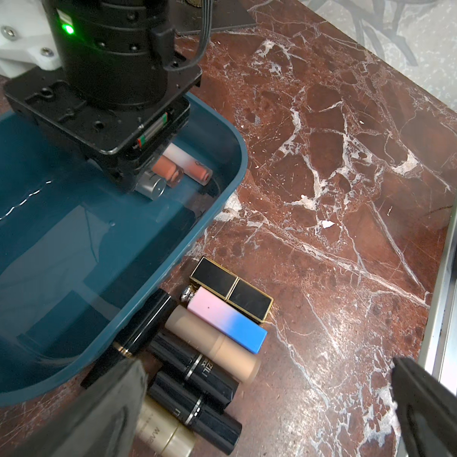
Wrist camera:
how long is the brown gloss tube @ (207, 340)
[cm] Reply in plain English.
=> It comes to about 8.3 cm.
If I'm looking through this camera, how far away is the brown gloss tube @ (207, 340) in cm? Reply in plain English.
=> Depth: 21.0 cm.
